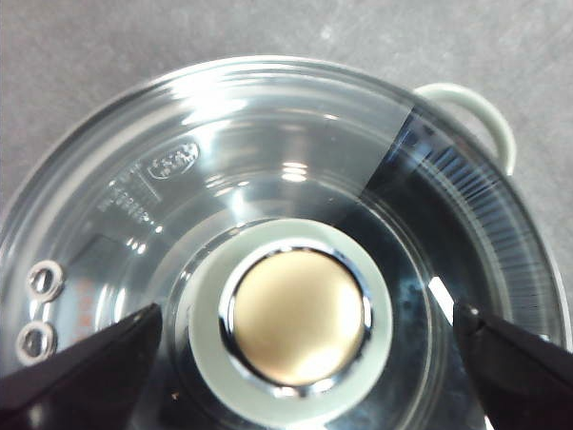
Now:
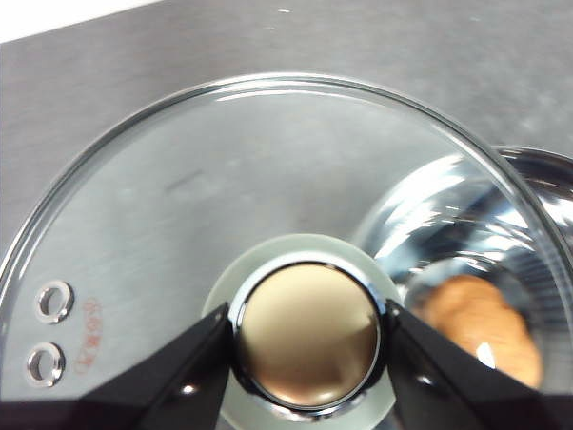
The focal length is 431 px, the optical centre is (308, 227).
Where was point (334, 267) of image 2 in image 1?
moved
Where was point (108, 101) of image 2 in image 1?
out of view
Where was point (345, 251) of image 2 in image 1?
moved
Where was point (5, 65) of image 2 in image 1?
out of view
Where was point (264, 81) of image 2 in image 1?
out of view
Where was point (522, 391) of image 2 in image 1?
on the gripper
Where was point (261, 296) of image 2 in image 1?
moved
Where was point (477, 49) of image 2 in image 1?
out of view
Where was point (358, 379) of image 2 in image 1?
moved
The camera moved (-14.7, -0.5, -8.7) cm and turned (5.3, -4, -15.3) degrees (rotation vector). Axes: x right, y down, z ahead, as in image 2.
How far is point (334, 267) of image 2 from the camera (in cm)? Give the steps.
Match in image 1: it moved, so can't triangulate
Estimated depth ~ 11.7 cm
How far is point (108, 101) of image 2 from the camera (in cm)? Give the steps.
Match in image 1: out of view, so can't triangulate
Estimated depth ~ 44.2 cm
